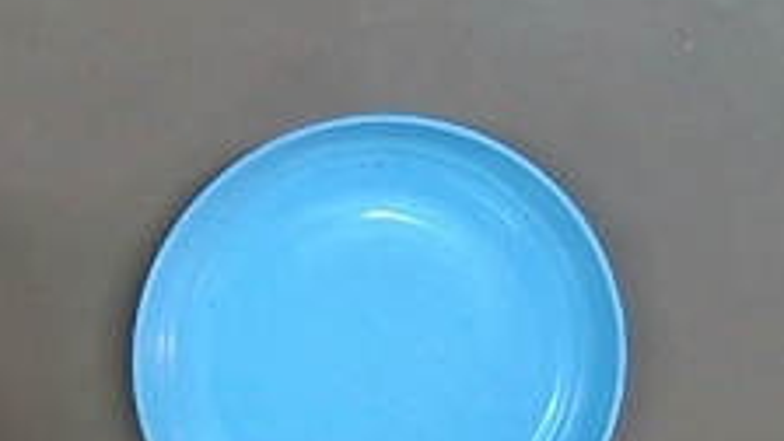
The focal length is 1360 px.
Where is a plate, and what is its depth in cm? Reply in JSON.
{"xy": [383, 330], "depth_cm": 56.1}
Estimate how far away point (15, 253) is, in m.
0.56
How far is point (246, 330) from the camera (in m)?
0.56
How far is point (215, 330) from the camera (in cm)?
55.9
